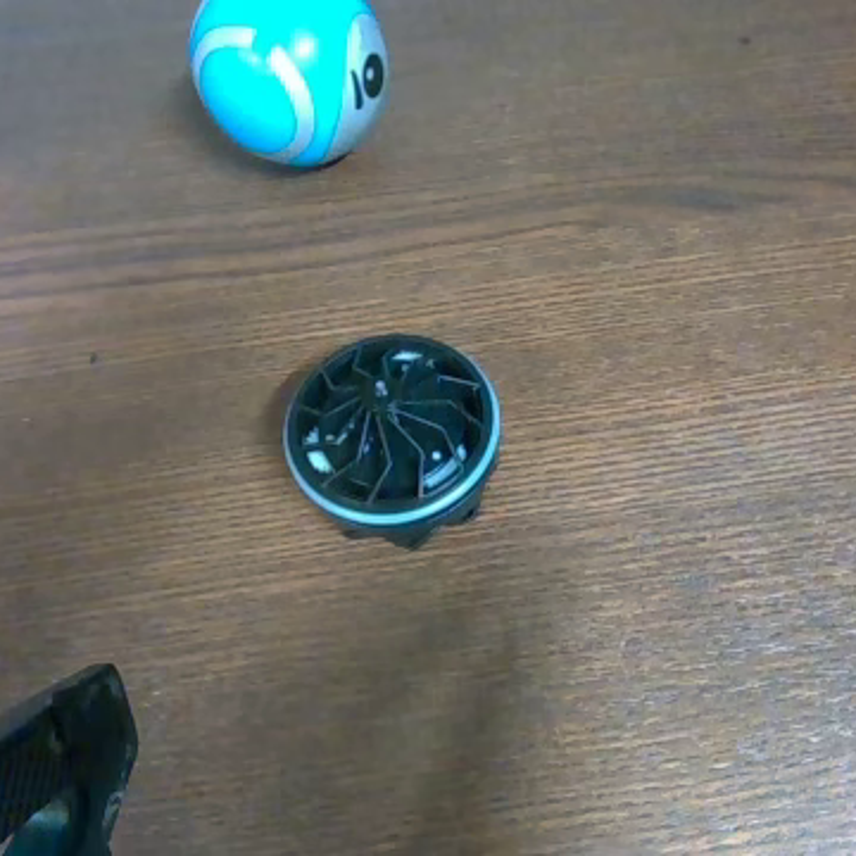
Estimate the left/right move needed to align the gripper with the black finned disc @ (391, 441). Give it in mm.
Left 27 mm.

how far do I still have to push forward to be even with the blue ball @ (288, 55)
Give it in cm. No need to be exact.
Roughly 17 cm.

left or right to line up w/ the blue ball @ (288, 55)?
Left.

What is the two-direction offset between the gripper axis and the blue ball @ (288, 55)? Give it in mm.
Left 62 mm, up 76 mm.

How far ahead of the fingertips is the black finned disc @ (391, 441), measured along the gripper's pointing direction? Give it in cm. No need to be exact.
Roughly 9 cm.

